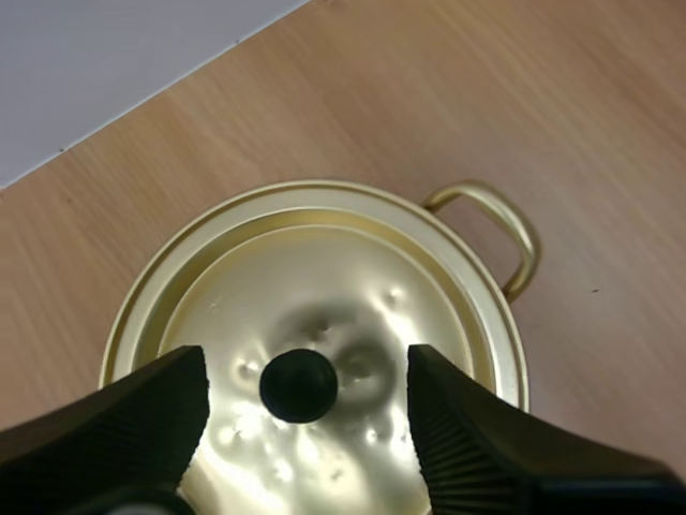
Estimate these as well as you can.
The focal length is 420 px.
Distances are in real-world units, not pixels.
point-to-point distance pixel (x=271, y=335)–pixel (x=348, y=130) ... 15 cm.
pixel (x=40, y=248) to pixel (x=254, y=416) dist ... 20 cm.
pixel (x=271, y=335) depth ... 17 cm.
